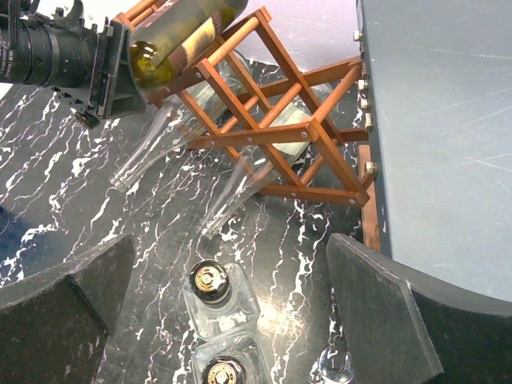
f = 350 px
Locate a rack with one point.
<270, 136>
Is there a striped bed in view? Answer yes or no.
no
